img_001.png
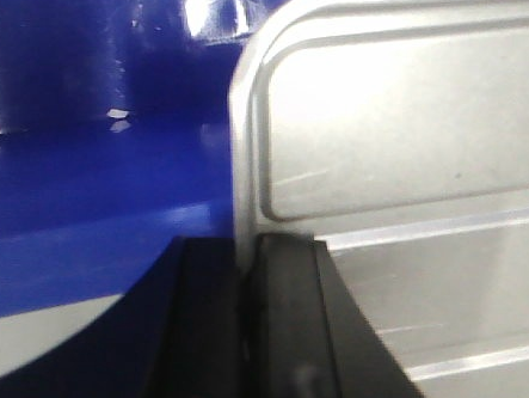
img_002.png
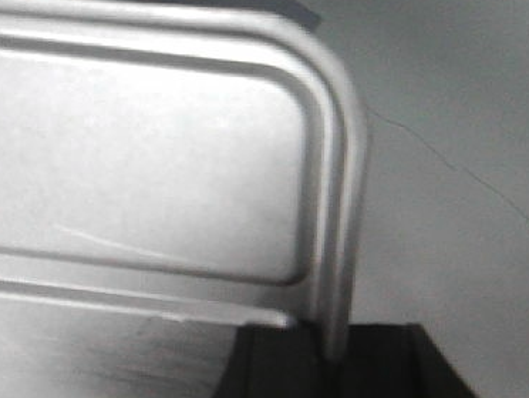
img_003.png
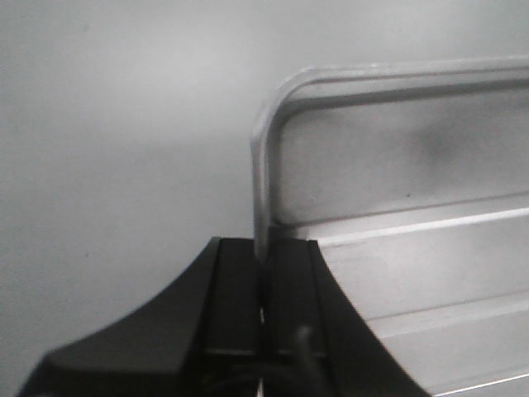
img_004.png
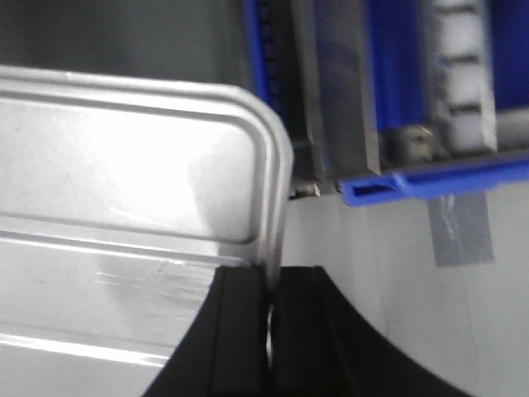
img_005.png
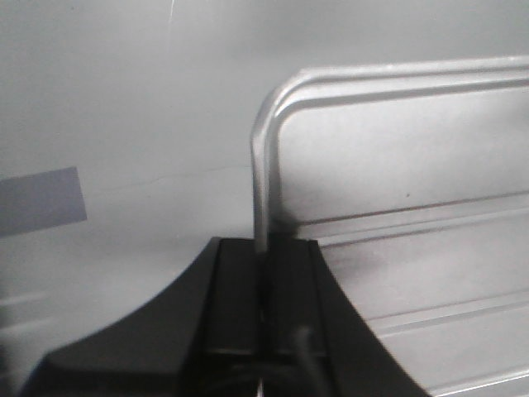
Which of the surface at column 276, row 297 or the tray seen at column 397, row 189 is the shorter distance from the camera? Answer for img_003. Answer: surface at column 276, row 297
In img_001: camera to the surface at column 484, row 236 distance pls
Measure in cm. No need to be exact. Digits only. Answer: 15
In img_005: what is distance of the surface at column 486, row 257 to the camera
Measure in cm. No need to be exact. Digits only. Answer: 16
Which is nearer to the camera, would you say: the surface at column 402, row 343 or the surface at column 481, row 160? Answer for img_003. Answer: surface at column 481, row 160
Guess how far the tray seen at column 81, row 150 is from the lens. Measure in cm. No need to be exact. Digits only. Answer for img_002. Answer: 12
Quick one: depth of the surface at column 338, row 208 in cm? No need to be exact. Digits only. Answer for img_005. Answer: 14
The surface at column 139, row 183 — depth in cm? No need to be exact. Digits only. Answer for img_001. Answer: 15
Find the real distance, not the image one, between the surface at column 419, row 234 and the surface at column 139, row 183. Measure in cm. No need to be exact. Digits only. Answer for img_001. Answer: 7
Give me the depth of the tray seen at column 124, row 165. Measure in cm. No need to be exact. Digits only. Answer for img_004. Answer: 13
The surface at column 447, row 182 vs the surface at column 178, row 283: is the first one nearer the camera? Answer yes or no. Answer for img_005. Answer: no
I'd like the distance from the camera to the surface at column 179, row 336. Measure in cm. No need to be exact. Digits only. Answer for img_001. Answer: 8
